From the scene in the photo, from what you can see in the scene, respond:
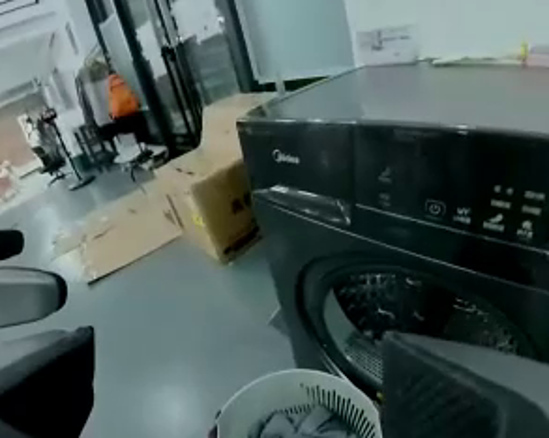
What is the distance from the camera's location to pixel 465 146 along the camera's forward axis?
8.13 inches

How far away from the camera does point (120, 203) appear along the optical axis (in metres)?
2.421

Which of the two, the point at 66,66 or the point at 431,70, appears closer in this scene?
the point at 431,70

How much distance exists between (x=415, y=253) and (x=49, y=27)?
526.2 cm

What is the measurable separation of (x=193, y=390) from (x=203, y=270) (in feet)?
2.111

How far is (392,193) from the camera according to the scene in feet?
0.915

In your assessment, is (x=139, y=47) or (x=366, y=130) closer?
(x=366, y=130)

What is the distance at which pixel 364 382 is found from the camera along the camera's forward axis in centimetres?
56.7

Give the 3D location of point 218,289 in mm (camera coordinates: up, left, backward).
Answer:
(-336, 261, -1297)

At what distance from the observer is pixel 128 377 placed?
948 millimetres

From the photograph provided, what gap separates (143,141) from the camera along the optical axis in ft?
10.781

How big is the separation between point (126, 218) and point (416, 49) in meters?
2.253

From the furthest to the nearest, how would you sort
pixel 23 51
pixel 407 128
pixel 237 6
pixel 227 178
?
1. pixel 23 51
2. pixel 237 6
3. pixel 227 178
4. pixel 407 128

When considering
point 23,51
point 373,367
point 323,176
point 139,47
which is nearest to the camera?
point 323,176

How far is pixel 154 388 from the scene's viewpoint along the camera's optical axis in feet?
2.973

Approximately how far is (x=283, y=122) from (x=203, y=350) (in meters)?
0.984

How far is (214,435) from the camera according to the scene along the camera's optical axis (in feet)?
1.797

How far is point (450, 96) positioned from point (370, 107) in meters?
0.099

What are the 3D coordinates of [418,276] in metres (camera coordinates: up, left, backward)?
(-0.066, -0.165, -0.308)

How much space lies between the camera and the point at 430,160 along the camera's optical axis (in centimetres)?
23.4

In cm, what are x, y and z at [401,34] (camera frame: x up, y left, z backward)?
(38.8, -28.5, -51.7)

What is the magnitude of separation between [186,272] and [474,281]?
137.3cm

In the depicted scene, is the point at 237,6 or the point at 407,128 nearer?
the point at 407,128
